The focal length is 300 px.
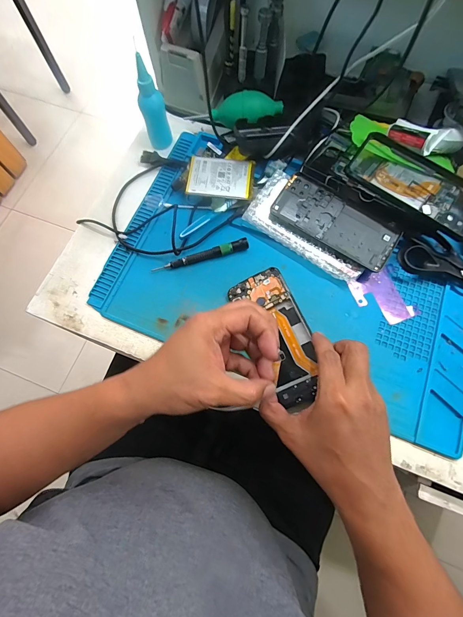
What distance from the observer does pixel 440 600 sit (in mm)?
247

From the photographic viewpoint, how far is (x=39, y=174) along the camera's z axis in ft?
4.640

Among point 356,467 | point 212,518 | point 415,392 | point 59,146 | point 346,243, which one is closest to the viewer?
point 356,467

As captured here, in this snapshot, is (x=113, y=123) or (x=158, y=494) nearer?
(x=158, y=494)

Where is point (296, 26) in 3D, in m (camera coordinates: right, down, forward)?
(0.102, -0.446, 0.475)

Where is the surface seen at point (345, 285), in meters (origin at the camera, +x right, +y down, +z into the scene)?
(0.150, -0.030, 0.394)

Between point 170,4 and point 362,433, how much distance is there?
1.838ft

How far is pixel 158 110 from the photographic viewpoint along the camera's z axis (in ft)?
1.367

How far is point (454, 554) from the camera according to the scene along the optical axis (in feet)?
3.305

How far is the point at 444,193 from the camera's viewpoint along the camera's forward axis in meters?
0.384

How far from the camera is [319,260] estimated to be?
0.391 meters

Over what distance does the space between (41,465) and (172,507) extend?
0.139 metres

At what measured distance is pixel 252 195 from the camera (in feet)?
1.365

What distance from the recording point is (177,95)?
467 millimetres

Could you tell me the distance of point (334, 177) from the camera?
0.411 meters

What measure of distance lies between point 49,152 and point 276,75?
57.11 inches

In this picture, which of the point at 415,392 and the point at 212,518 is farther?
the point at 415,392

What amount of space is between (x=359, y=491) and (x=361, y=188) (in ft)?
1.154

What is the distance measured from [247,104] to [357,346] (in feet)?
1.182

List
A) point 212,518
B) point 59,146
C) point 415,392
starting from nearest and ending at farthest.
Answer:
1. point 212,518
2. point 415,392
3. point 59,146

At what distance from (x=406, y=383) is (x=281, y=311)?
0.170 meters

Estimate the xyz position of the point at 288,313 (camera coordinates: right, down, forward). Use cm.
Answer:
(6.8, 0.5, 36.2)
